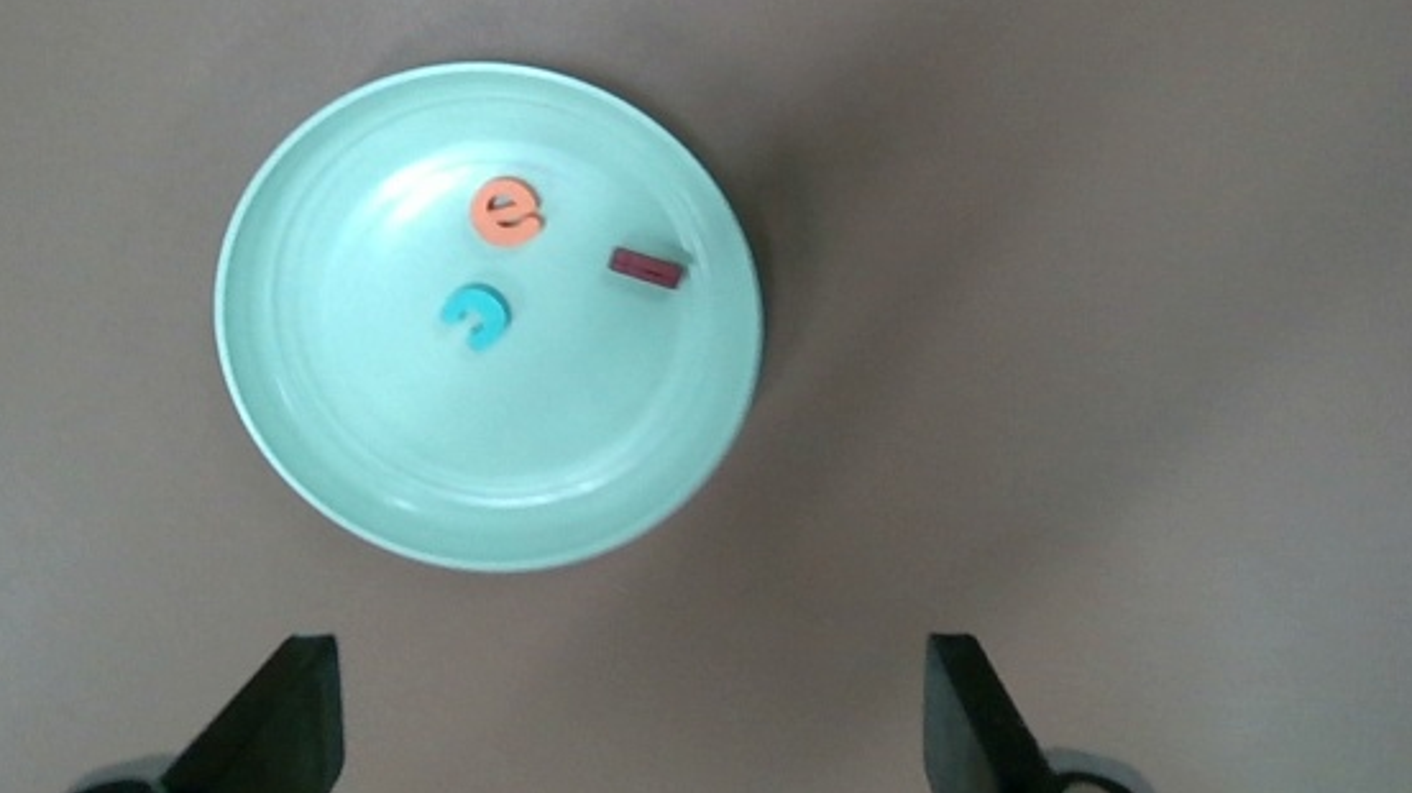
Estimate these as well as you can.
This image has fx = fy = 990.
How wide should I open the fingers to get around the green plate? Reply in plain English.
Probably around 19.8 cm.
